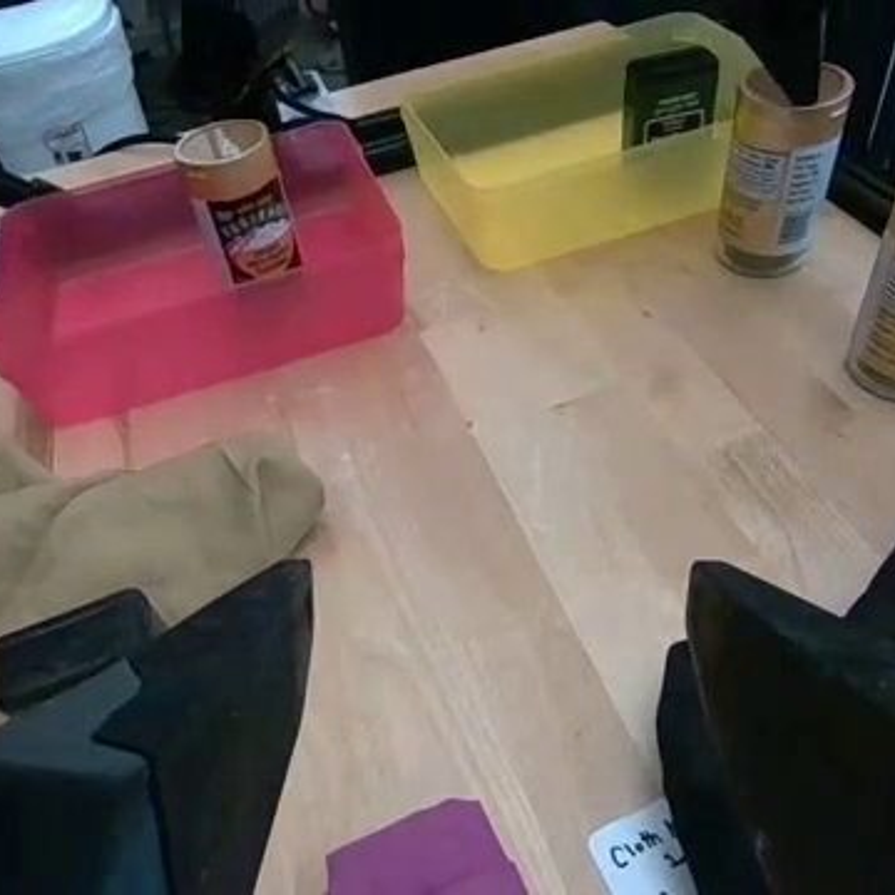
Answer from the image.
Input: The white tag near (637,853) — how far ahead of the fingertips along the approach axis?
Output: 125 mm
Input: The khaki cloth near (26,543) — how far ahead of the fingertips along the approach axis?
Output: 257 mm
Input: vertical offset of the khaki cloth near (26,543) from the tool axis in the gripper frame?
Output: down: 124 mm
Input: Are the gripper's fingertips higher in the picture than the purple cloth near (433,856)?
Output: yes
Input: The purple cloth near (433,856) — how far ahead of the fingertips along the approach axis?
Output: 116 mm
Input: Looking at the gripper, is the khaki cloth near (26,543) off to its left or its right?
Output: left
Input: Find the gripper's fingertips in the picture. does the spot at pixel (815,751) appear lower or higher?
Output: lower
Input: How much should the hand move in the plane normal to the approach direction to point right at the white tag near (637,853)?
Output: right: 65 mm, then down: 182 mm
